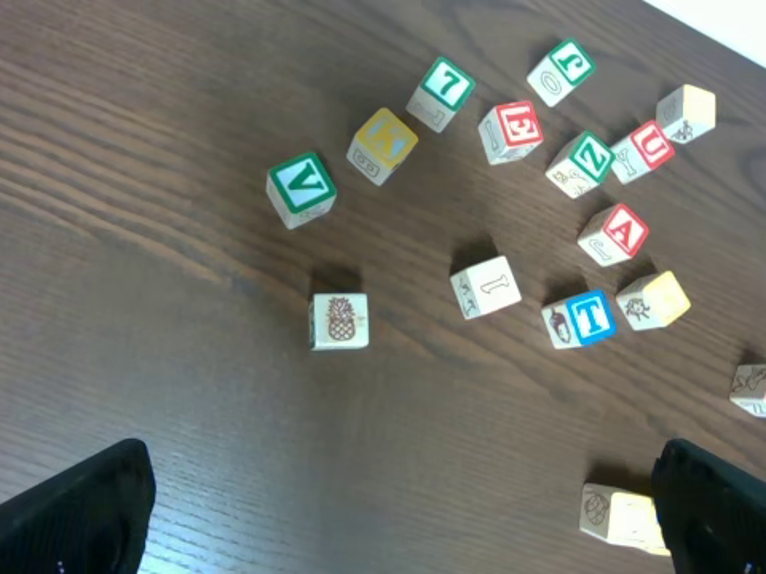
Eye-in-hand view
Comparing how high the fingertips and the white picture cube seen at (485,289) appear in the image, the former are lower.
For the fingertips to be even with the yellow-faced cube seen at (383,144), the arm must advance 25.1 centimetres.
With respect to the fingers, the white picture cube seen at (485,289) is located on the right.
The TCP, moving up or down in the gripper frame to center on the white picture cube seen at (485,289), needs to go 6.9 centimetres down.
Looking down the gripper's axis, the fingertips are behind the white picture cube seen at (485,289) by 21.5 centimetres.
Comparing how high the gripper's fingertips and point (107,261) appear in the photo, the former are lower.
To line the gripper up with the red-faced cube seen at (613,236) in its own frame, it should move 14.5 centimetres right and 5.1 centimetres down.
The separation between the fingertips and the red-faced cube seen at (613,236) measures 30.3 centimetres.
